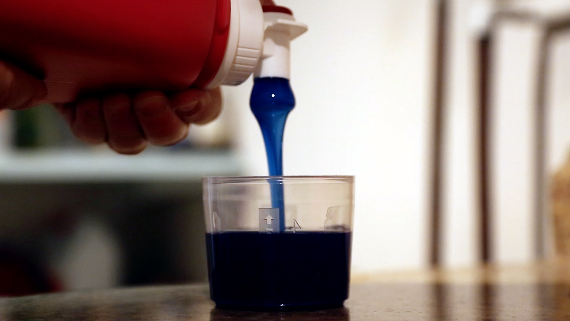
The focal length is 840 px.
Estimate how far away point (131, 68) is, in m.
0.368
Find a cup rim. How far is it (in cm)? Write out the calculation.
Position in the image: (278, 179)
Endpoints: (202, 180), (353, 179)
Size in pixels = sqrt((353 - 202)^2 + (180 - 179)^2) = 151 px
True size ≈ 6.9 cm
Depth = focal length * true size / size in pixels = 840 * 6.9 / 151 = 38.4 cm
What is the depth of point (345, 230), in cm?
39.1
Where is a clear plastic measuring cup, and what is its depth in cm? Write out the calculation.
Position in the image: (278, 241)
Endpoints: (206, 243), (351, 239)
Size in pixels = sqrt((351 - 206)^2 + (243 - 239)^2) = 145 px
True size ≈ 6.5 cm
Depth = focal length * true size / size in pixels = 840 * 6.5 / 145 = 37.7 cm
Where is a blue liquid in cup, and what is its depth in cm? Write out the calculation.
Position in the image: (278, 270)
Endpoints: (208, 270), (349, 270)
Size in pixels = 349 - 208 = 141 px
True size ≈ 6.4 cm
Depth = focal length * true size / size in pixels = 840 * 6.4 / 141 = 38.1 cm
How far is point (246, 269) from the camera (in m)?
0.374
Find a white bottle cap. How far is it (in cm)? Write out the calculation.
Position in the image: (278, 44)
Endpoints: (270, 76), (285, 13)
Size in pixels = sqrt((285 - 270)^2 + (76 - 13)^2) = 65 px
True size ≈ 3.1 cm
Depth = focal length * true size / size in pixels = 840 * 3.1 / 65 = 40.1 cm
